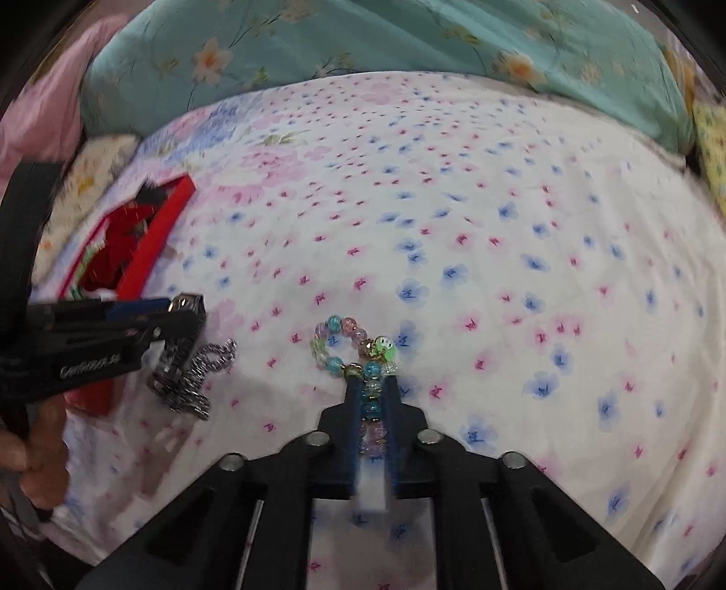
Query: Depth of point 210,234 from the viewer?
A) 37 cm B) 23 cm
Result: B
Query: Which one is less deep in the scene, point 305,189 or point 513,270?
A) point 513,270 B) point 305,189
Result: A
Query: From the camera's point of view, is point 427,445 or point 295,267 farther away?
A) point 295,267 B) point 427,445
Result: A
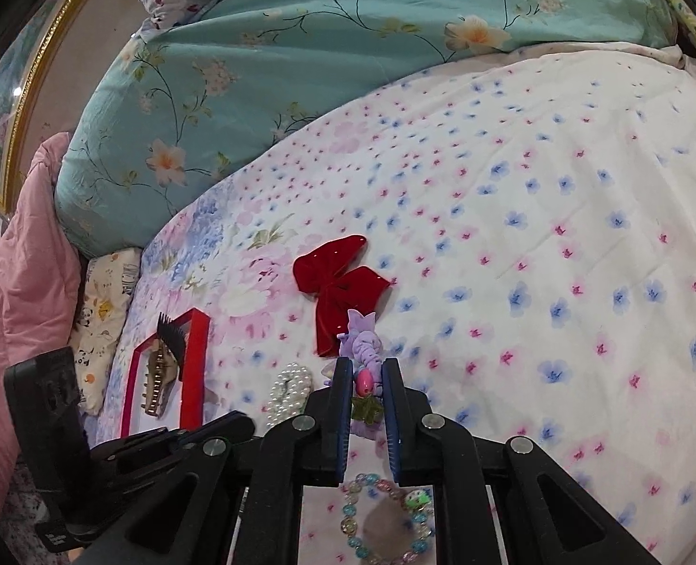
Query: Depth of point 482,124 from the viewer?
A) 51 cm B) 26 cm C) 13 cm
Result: B
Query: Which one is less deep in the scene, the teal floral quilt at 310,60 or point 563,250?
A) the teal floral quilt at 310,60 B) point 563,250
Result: B
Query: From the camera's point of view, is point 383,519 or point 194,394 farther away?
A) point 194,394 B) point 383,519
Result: A
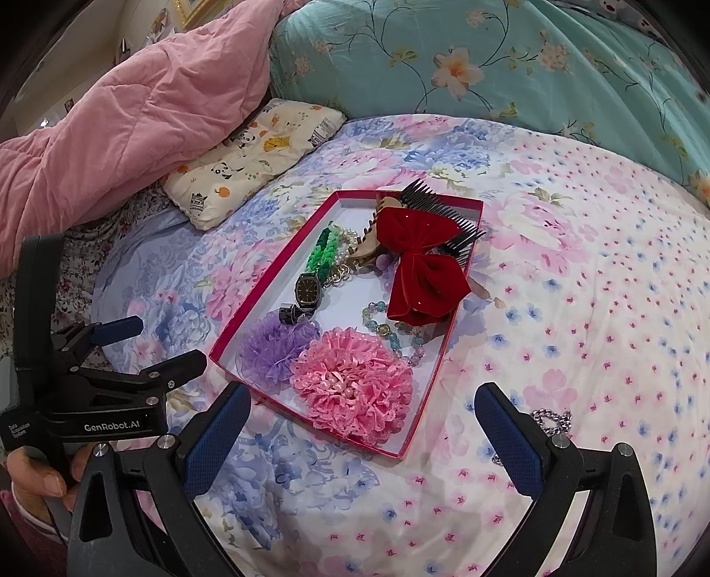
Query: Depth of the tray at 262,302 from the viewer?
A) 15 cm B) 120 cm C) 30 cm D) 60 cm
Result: C
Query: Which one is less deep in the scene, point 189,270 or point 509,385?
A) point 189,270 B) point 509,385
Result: B
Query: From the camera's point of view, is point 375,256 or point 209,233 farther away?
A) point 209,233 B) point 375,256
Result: A
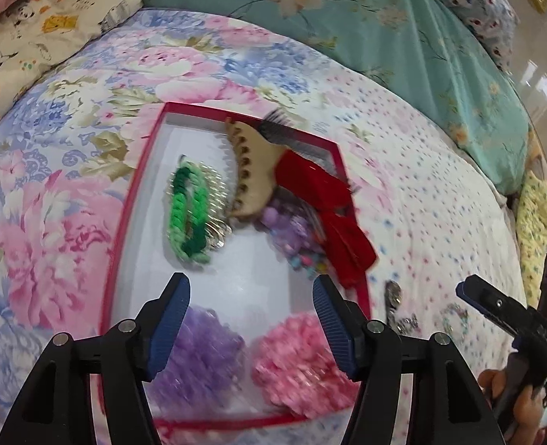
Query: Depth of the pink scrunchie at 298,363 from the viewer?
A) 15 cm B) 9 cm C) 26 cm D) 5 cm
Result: A
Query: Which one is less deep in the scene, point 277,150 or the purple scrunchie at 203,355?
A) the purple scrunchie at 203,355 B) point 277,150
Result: A
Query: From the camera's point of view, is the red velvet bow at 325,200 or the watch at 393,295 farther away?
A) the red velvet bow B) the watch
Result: B
